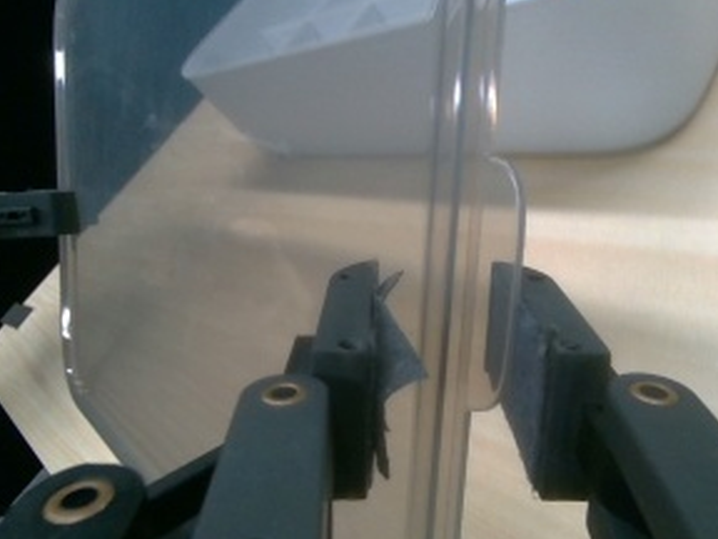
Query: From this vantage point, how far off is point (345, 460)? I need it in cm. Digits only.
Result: 7.8
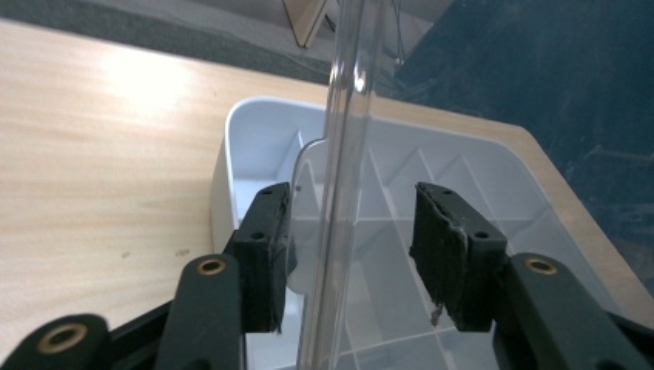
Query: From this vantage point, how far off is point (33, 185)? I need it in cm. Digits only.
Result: 20.4
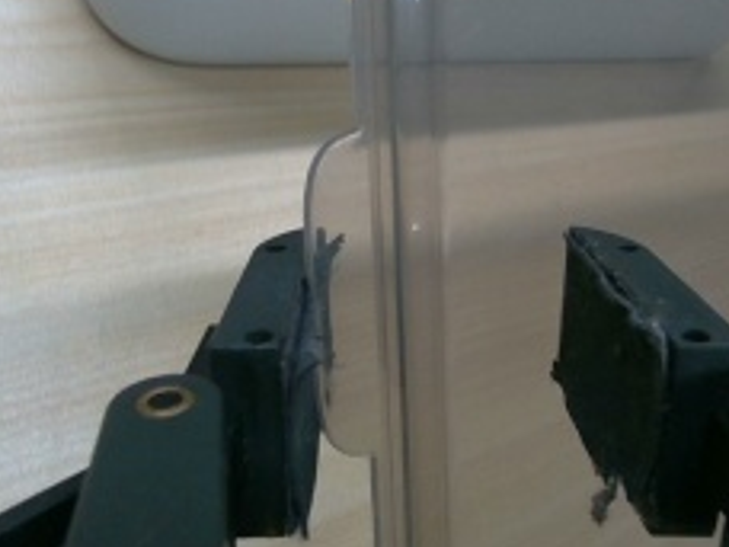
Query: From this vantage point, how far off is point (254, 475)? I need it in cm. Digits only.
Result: 7.7
